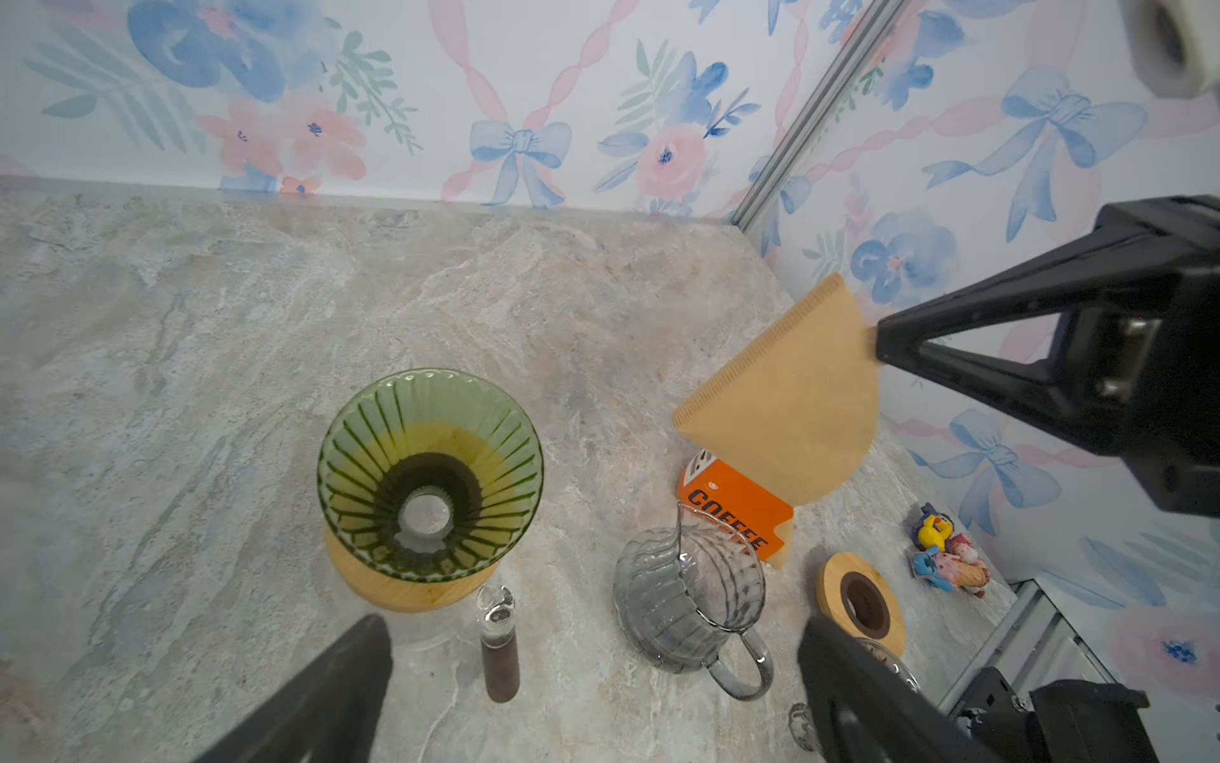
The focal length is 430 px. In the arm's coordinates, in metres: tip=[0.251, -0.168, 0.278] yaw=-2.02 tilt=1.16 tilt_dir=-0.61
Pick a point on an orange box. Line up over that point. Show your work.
Orange box: at (713, 486)
Going straight down, the gripper lands at: (457, 716)
Error right in the picture ≈ 0.207 m
Error up in the picture ≈ 0.173 m
Picture right, in the arm's axes = (cos(yaw), sin(yaw)) = (cos(-2.02), sin(-2.02)) = (-0.434, -0.901)
Picture up, in the arm's axes = (-sin(yaw), cos(yaw)) = (0.901, -0.434)
Move = error right * picture right + error up * picture up = 0.207 * (-0.434, -0.901) + 0.173 * (0.901, -0.434) = (0.066, -0.262) m
Target = tip + move = (0.251, -0.168) + (0.066, -0.262) = (0.317, -0.430) m
Distance to move = sqrt(0.066^2 + (-0.262)^2) = 0.270 m
Already lined up (within 0.02 m)? 0.270 >= 0.02, so no
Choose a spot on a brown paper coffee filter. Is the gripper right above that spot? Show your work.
Brown paper coffee filter: at (781, 414)
Going straight down, the gripper lands at: (457, 716)
Error right in the picture ≈ 0.110 m
Error up in the picture ≈ 0.103 m
Picture right, in the arm's axes = (cos(yaw), sin(yaw)) = (cos(-2.02), sin(-2.02)) = (-0.434, -0.901)
Picture up, in the arm's axes = (-sin(yaw), cos(yaw)) = (0.901, -0.434)
Move = error right * picture right + error up * picture up = 0.110 * (-0.434, -0.901) + 0.103 * (0.901, -0.434) = (0.045, -0.144) m
Target = tip + move = (0.251, -0.168) + (0.045, -0.144) = (0.296, -0.312) m
Distance to move = sqrt(0.045^2 + (-0.144)^2) = 0.151 m
Lined up (within 0.02 m)? 0.151 >= 0.02, so no
